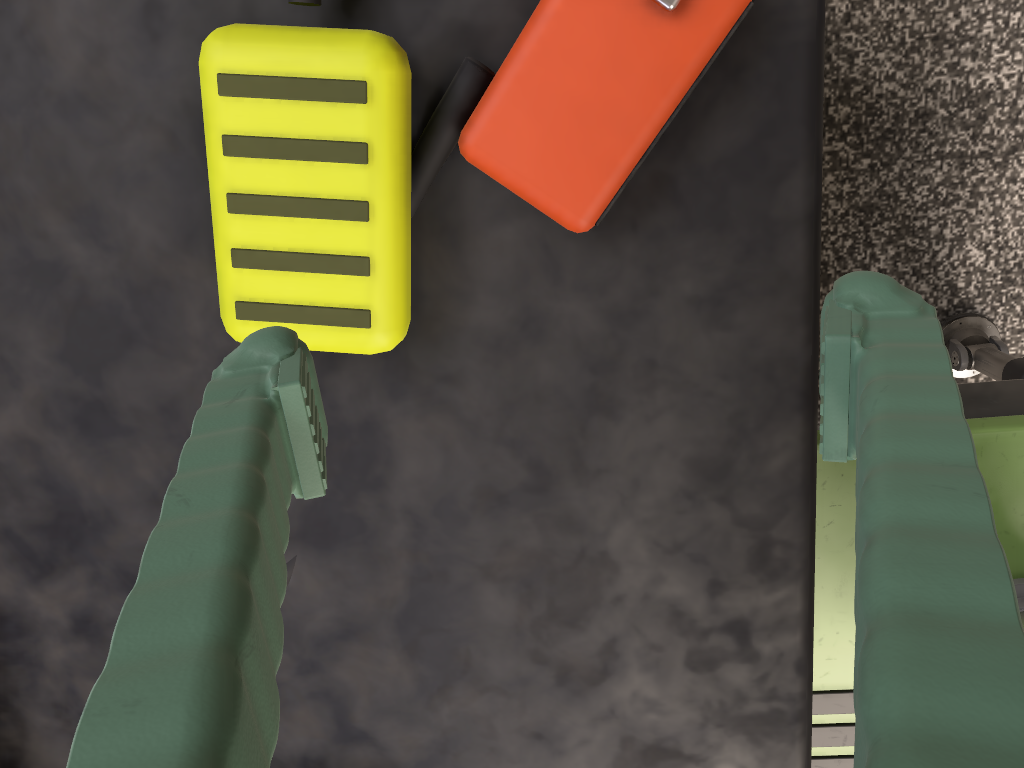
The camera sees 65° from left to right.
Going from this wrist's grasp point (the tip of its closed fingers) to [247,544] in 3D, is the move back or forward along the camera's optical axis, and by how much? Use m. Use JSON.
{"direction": "back", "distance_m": 0.100}

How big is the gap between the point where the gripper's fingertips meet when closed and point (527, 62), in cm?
19.6

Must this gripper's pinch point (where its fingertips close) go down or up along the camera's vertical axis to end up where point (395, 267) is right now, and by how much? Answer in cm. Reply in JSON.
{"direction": "up", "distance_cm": 5.3}

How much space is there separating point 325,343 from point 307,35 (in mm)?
147

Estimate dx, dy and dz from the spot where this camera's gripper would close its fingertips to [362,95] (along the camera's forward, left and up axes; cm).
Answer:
(13.4, 8.3, 12.7)

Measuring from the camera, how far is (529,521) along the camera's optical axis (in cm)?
49.5

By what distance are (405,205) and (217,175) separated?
9.1 centimetres

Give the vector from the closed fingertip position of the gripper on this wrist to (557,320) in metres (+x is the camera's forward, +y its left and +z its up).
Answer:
(0.214, -0.011, 0.030)

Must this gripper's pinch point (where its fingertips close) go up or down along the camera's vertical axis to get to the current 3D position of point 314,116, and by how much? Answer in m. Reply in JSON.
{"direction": "up", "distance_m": 0.119}

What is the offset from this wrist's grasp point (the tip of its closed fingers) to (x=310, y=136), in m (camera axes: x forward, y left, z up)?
(0.144, 0.109, 0.111)

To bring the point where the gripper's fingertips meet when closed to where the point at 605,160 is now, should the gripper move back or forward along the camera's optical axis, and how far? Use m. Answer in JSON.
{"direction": "forward", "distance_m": 0.148}

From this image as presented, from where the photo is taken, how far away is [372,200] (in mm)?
387

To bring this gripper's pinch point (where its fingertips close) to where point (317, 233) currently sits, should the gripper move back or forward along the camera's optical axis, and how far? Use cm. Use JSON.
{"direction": "forward", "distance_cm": 16.1}

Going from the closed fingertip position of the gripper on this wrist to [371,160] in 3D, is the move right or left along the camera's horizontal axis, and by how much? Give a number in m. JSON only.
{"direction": "left", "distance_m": 0.081}

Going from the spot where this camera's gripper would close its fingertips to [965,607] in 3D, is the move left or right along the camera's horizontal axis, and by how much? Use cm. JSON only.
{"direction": "right", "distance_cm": 4.0}

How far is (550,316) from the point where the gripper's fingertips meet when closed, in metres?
0.216

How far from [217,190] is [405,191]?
0.091 meters

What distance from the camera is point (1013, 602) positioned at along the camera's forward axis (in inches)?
3.76

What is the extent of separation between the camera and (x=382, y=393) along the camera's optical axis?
0.471 meters

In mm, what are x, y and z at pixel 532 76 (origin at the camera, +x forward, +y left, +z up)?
(370, -9, 142)
